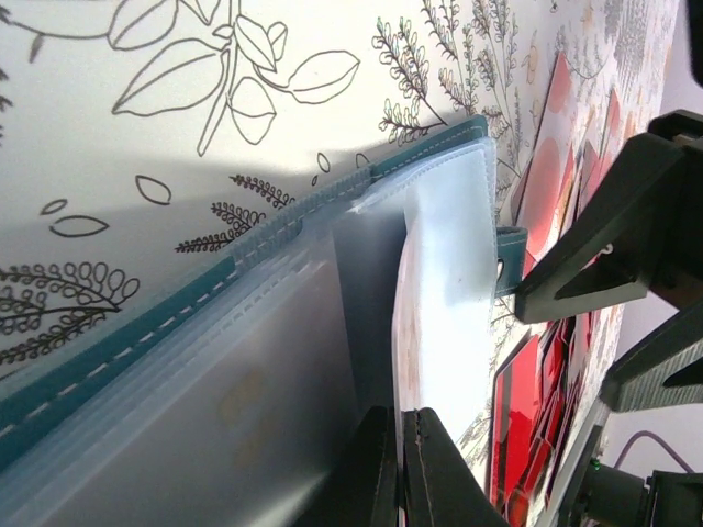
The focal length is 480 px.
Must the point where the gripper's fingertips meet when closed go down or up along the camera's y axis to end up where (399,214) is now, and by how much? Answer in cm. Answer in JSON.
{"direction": "up", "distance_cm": 4.5}

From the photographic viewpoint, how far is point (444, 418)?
154mm

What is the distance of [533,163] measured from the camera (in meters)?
0.193

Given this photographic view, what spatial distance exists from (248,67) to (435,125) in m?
0.062

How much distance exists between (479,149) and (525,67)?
0.061m

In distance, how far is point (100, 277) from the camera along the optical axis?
0.062m

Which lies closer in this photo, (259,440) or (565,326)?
(259,440)

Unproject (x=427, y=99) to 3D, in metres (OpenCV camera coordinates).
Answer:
(0.019, -0.041, 0.118)

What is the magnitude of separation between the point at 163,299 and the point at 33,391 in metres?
0.018

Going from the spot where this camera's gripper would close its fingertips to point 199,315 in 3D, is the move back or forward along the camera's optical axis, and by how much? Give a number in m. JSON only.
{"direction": "back", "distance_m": 0.021}

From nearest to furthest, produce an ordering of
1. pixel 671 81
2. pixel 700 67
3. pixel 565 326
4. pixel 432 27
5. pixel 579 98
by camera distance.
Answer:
1. pixel 432 27
2. pixel 700 67
3. pixel 579 98
4. pixel 565 326
5. pixel 671 81

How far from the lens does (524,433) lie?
0.259 m

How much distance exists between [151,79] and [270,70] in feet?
0.068

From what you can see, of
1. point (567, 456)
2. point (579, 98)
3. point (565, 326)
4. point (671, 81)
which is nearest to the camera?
point (579, 98)

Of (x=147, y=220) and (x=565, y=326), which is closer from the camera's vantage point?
(x=147, y=220)

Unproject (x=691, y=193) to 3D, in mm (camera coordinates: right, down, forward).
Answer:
(121, -25, 158)

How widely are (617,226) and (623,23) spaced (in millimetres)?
235

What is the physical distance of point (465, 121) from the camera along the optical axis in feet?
0.434

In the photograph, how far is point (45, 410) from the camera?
58mm

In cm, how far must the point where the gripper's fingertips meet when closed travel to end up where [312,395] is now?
2.0

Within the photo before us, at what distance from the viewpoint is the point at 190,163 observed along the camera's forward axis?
0.069 metres

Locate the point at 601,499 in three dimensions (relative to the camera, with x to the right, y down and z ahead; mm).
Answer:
(274, 258, 494)

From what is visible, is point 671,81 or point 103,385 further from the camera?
point 671,81

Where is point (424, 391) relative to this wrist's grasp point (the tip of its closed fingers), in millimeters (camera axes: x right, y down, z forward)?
(11, 3, 42)

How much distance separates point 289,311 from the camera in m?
0.088

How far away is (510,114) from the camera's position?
0.543ft

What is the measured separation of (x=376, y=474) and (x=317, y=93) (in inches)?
2.52
